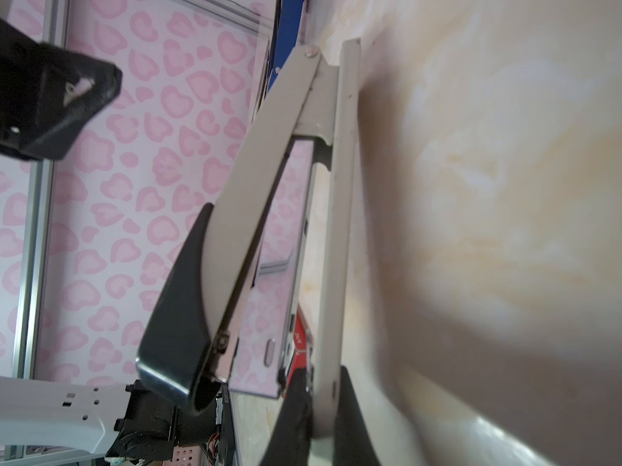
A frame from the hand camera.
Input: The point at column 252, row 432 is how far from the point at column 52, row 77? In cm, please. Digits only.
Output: 32.3
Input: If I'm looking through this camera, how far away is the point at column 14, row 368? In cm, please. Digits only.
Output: 58.1
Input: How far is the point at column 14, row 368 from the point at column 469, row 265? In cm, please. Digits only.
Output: 89.4
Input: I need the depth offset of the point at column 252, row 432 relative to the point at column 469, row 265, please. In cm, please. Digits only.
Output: 20.4
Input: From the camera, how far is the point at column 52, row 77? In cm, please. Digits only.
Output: 16.4
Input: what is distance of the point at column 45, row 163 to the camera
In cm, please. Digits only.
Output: 55.7
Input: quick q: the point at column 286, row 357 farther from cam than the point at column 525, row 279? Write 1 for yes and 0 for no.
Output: 1
